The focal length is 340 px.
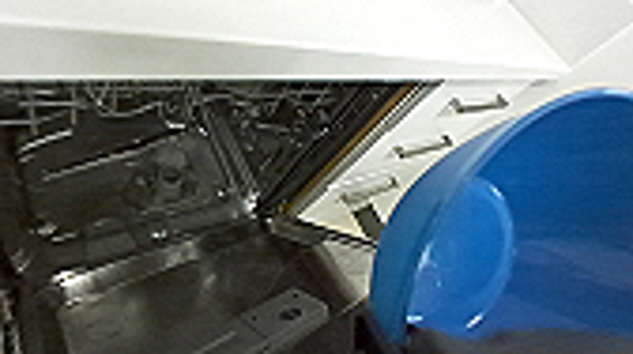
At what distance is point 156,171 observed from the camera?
0.932 m

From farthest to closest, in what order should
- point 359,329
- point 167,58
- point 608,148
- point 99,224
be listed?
point 99,224, point 167,58, point 608,148, point 359,329

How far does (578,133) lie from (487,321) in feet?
0.370

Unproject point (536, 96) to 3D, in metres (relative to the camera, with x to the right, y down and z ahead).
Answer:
(0.582, -0.214, 0.901)

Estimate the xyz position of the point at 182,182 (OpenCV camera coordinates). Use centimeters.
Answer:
(-37.3, 1.6, 95.2)

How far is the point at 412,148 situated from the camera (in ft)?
2.749

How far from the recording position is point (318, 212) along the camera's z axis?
3.320ft

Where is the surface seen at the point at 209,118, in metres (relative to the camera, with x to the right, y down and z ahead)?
(-0.337, -0.184, 1.075)

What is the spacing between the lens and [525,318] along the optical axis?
0.635ft

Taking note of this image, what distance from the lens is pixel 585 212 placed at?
0.195 m

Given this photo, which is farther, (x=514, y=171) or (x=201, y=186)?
(x=201, y=186)

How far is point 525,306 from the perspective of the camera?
0.201 metres

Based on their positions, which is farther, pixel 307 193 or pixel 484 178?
pixel 307 193

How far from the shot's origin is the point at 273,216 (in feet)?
3.040

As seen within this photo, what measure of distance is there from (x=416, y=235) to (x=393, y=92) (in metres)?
0.534

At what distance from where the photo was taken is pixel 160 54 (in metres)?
0.216

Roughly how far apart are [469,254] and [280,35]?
0.697 ft

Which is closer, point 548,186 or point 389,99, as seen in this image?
point 548,186

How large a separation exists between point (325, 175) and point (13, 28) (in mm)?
658

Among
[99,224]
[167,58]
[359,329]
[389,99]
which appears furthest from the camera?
[99,224]

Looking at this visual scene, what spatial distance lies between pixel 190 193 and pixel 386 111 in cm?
59.5

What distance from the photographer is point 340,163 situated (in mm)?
758

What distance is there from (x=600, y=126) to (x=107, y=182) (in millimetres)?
957
